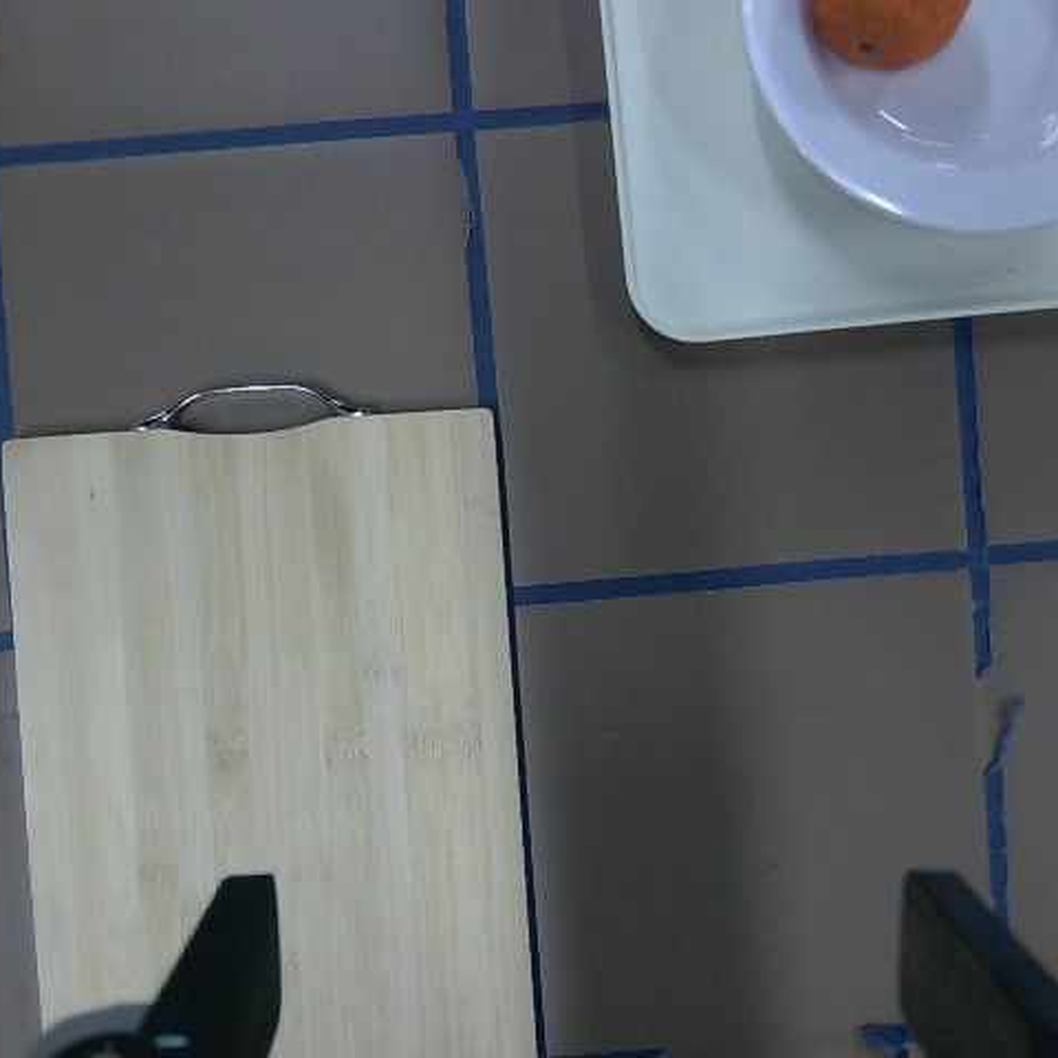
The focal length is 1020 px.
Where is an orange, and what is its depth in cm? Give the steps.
Position in the image: (884, 34)
Edges: (818, 35), (951, 35)
Span in pixels = 951 - 818 = 133 px
True span ~ 6.3 cm
Depth = focal length * true span / span in pixels = 1020 * 6.3 / 133 = 48.3 cm
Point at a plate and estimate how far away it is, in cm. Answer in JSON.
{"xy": [1052, 98], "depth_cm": 51.5}
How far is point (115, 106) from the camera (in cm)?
51.3
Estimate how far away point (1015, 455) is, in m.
0.513
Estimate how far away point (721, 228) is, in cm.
51.2
